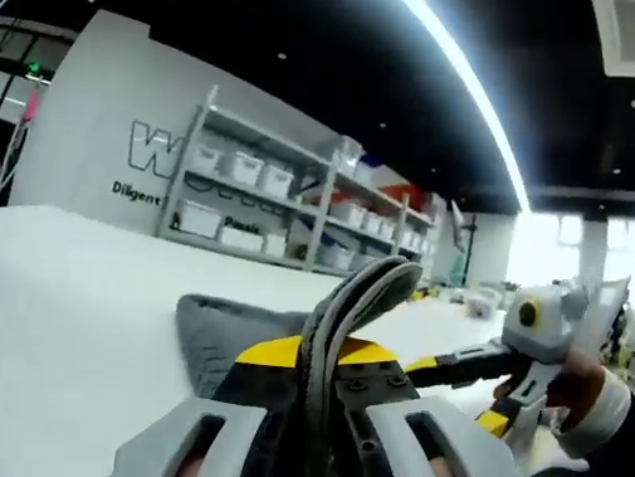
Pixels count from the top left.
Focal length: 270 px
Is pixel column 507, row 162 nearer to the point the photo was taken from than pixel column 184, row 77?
Nope
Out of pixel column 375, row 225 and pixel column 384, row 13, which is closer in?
Pixel column 384, row 13
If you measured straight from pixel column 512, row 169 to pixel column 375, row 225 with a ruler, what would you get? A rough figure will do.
2.3 m
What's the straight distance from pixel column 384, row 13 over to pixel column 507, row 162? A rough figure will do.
2.7 m
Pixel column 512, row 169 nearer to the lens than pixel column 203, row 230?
Nope
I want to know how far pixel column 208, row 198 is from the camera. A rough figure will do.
2.7 m
